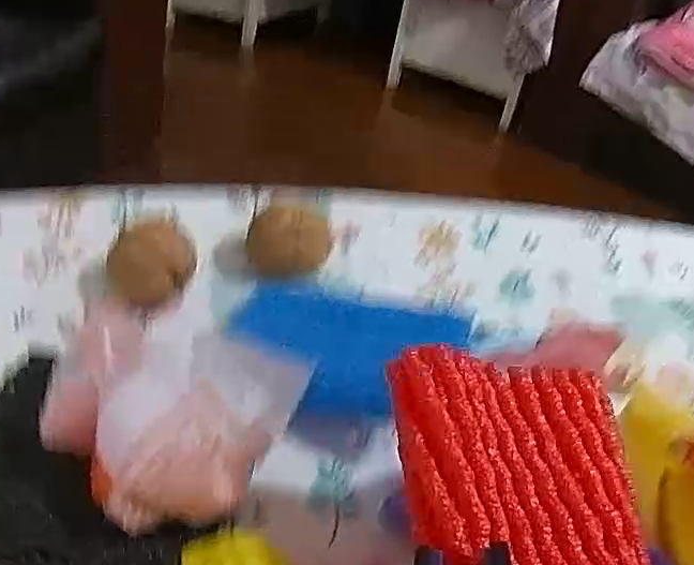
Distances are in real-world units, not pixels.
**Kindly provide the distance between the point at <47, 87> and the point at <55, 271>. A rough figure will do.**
approx. 90 cm

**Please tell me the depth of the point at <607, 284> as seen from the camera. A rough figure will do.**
approx. 31 cm

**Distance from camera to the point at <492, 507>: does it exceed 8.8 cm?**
yep

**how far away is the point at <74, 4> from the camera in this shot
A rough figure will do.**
approx. 105 cm

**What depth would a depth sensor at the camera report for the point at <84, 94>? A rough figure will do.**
approx. 110 cm

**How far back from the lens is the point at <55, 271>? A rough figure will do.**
approx. 27 cm

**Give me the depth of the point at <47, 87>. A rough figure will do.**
approx. 101 cm

